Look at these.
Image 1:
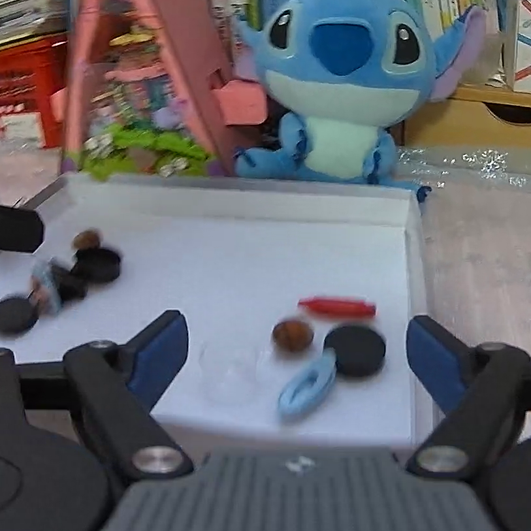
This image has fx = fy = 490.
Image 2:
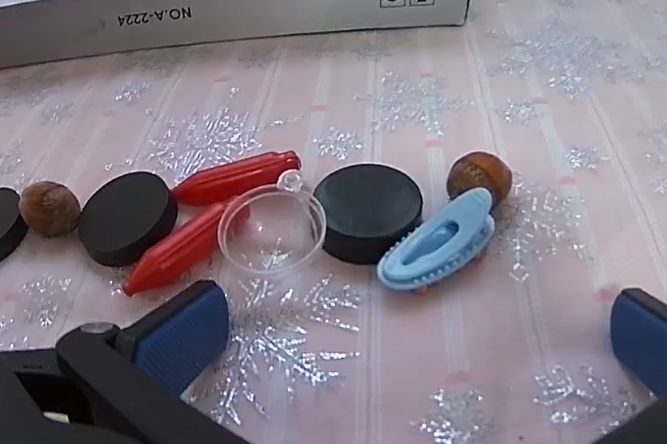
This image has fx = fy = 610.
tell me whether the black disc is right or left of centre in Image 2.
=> left
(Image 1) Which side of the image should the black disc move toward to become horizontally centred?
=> left
